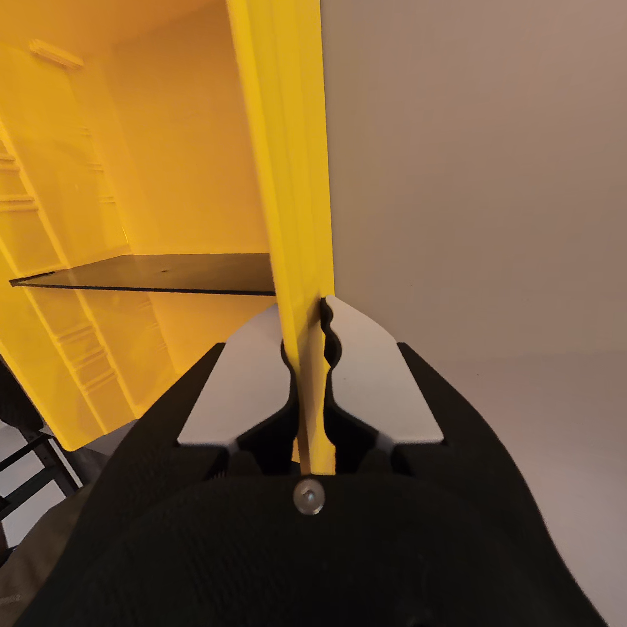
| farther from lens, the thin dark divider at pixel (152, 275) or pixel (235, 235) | pixel (235, 235) |
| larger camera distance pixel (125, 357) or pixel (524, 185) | pixel (125, 357) |
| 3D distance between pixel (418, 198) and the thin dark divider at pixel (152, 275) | 16.4 centimetres |
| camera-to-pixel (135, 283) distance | 14.9 centimetres |
